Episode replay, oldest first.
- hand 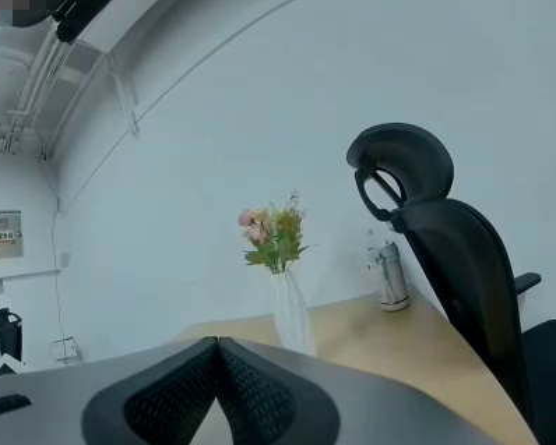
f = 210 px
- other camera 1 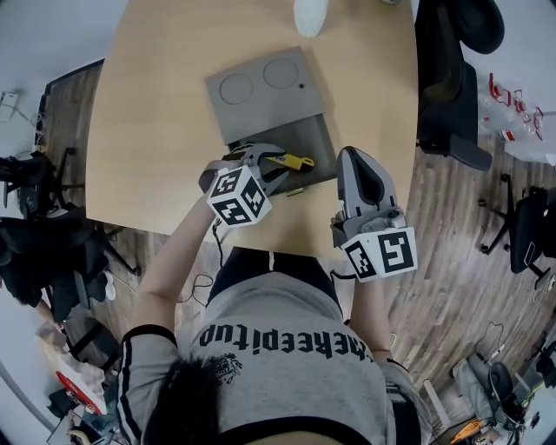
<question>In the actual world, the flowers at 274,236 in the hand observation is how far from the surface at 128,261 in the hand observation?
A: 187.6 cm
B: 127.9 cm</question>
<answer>B</answer>
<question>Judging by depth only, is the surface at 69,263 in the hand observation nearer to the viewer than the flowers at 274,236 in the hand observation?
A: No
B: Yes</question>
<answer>A</answer>
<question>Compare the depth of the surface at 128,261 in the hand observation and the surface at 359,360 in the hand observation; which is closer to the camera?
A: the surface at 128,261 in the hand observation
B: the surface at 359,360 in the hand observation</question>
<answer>B</answer>
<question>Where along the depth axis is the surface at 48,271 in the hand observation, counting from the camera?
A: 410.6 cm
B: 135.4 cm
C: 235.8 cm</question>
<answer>B</answer>
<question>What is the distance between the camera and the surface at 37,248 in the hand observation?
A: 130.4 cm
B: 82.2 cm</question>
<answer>A</answer>
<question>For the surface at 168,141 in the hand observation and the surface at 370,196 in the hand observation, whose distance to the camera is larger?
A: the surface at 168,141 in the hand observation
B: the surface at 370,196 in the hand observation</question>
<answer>A</answer>
